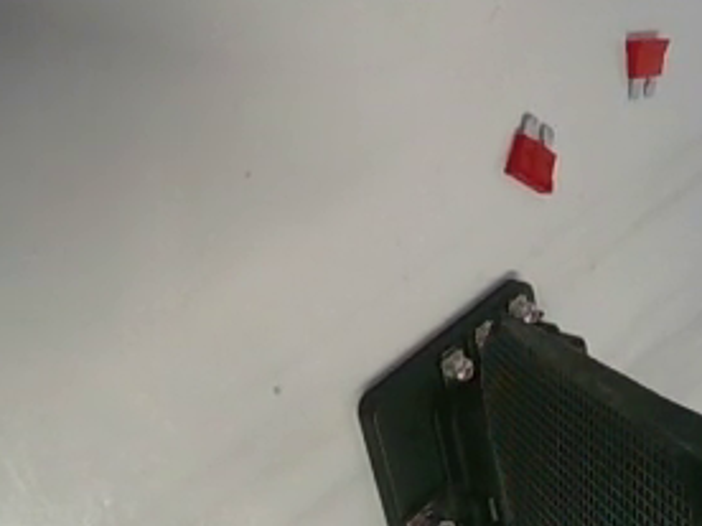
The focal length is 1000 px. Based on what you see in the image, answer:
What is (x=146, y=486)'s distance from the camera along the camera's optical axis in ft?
0.690

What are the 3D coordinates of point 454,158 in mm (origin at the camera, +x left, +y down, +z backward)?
(-26, -28, -270)

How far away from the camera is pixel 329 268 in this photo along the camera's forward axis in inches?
9.50

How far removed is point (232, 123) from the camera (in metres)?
0.214

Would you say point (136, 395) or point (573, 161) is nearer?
point (136, 395)

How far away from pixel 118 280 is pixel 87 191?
0.020m

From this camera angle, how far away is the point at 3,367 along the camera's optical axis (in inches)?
7.16

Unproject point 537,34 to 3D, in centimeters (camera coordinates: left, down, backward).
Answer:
(-5.2, -6.5, -29.0)

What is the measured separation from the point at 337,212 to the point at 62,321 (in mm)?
77

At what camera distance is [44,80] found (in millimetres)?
180

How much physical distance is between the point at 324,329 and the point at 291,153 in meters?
0.044

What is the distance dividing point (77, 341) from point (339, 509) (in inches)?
3.65

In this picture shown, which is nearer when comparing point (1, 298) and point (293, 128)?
point (1, 298)

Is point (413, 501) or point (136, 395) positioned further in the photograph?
point (413, 501)

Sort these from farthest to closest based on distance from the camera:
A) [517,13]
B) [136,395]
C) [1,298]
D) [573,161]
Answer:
[573,161] > [517,13] > [136,395] > [1,298]

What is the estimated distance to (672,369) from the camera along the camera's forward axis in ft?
1.220

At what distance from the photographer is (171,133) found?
202mm

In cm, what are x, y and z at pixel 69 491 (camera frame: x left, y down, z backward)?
(5.7, 4.6, -19.7)

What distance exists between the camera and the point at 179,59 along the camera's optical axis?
20.2 centimetres

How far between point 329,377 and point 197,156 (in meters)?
0.068

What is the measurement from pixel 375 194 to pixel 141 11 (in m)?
0.080

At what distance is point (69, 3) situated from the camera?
0.596 feet

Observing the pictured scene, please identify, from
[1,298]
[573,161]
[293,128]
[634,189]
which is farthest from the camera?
[634,189]
